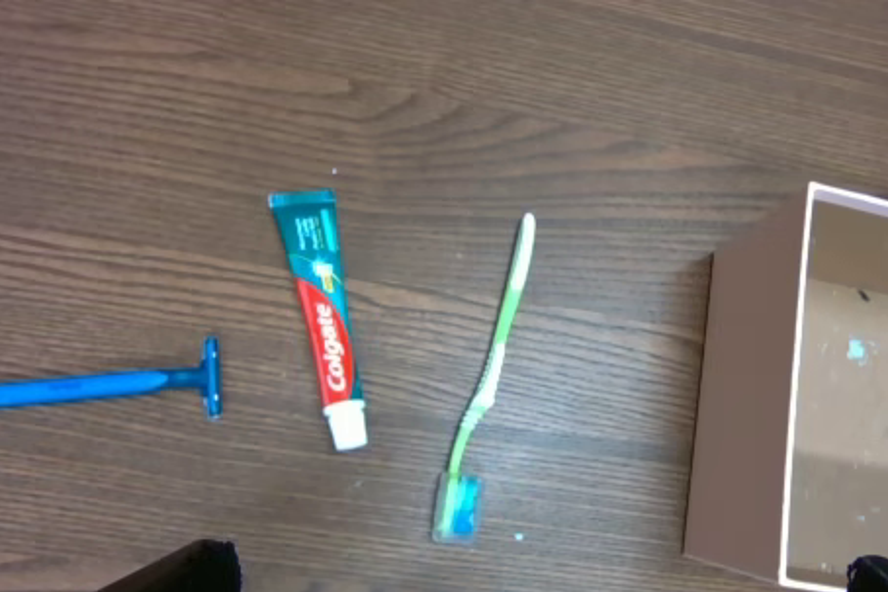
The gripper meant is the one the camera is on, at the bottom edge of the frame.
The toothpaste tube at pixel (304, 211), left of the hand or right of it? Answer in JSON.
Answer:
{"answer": "left"}
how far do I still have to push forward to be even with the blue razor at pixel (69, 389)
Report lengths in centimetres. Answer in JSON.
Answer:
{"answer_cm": 19.4}
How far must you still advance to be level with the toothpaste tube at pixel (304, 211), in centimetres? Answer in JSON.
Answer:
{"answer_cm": 27.3}
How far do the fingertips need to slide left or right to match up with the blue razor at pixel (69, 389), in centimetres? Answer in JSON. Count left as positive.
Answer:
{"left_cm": 22.6}
